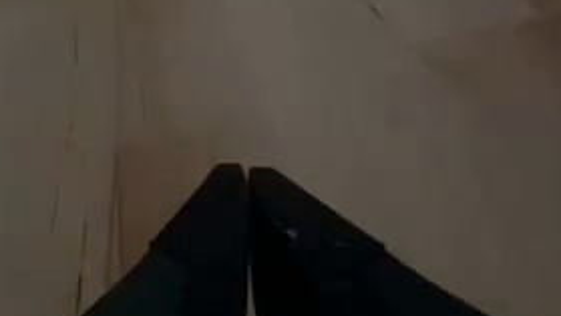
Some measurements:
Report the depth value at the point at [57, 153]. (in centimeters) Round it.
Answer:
Maybe 18 centimeters.
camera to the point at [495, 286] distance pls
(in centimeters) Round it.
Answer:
About 15 centimeters.
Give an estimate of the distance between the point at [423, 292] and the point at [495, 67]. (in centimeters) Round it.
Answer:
approx 14 centimeters
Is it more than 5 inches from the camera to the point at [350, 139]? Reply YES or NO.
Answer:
YES
